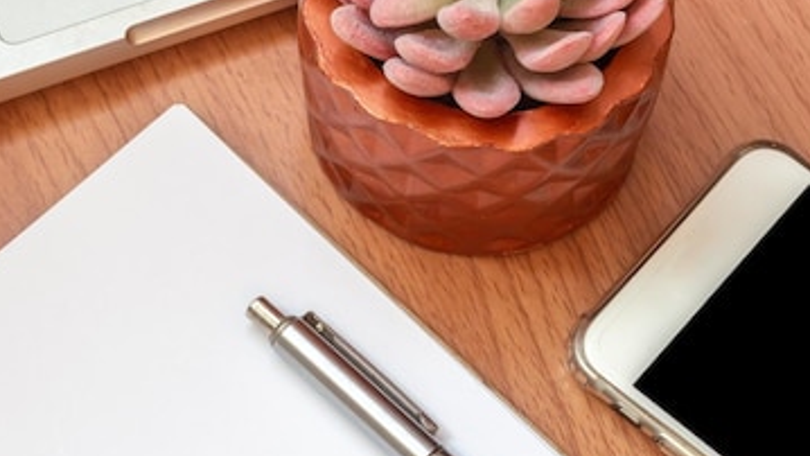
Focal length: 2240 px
Query: How far from the textured pot located at x=461, y=150 is the pen clip located at x=373, y=373 in mm? Digits only.
Result: 65
Query: Let me know the depth of point x=687, y=91. In mm, please. Digits only.
Result: 538
Query: What is the distance between the camera and the textured pot located at x=461, y=150 in mm? Digits only.
Result: 461
Query: the pen clip located at x=373, y=373 further than 300 millimetres from cam
Yes or no?
Result: yes
Query: Checking: how far is point x=432, y=265 from my camera right now in mm? Digits only.
Result: 524
Query: How far does the camera sit from point x=269, y=251 in mm? Digits only.
Result: 518
